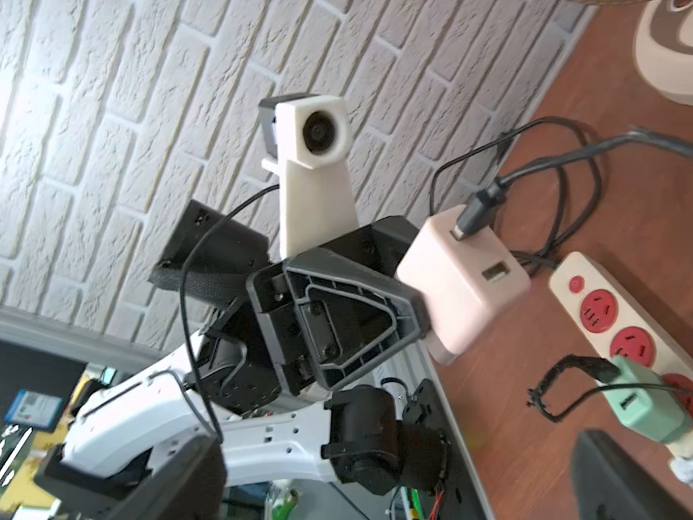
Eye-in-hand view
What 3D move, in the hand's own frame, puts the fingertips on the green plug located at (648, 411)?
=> 151 mm to the right, 123 mm down, 118 mm forward
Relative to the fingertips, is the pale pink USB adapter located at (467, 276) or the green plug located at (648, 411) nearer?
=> the pale pink USB adapter
